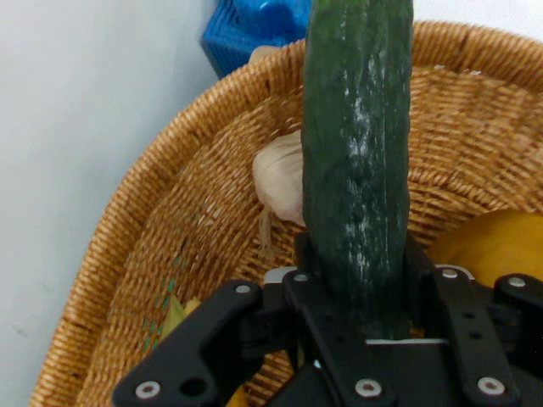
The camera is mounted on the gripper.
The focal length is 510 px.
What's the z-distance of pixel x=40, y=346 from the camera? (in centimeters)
About 42.2 cm.

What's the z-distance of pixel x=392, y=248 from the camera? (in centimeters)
About 16.3 cm.

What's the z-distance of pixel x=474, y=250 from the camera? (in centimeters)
About 21.3 cm.

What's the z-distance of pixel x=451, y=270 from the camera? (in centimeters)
About 15.1 cm.

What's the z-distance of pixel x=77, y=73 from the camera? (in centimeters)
About 36.5 cm.

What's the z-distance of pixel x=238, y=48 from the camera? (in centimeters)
About 44.7 cm.

